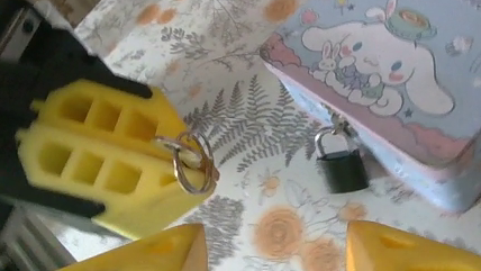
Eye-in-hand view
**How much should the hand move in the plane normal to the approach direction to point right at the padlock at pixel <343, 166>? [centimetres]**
The gripper should go 5.1 cm right and 11.6 cm down.

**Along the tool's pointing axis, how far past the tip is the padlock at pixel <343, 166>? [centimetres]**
18.3 cm ahead.

